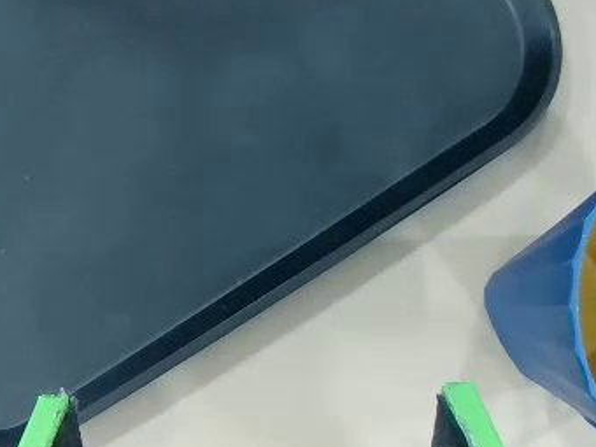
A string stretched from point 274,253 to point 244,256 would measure 1.2 cm.
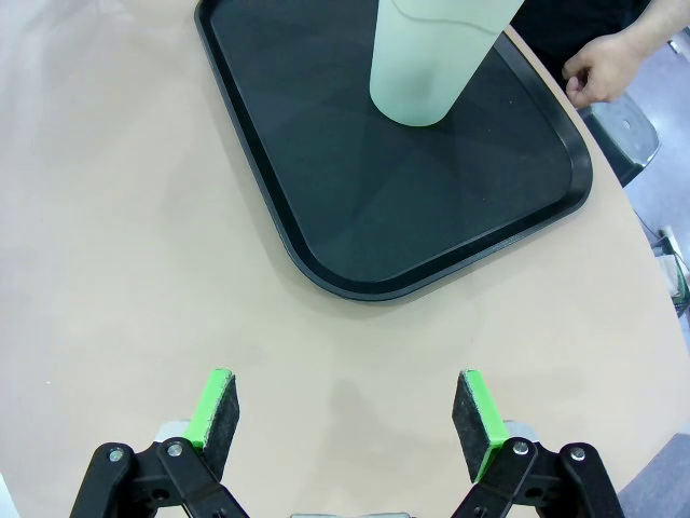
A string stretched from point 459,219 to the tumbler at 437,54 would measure 11.7 cm.
